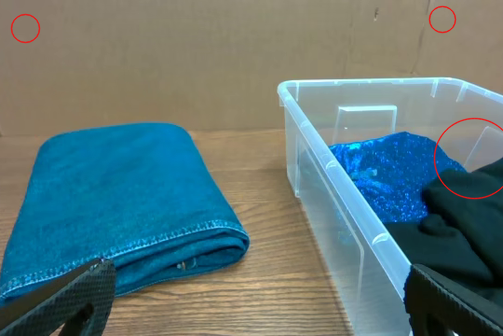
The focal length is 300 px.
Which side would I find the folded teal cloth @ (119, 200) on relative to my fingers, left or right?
left
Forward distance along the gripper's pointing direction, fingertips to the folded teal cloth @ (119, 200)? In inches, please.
7.7
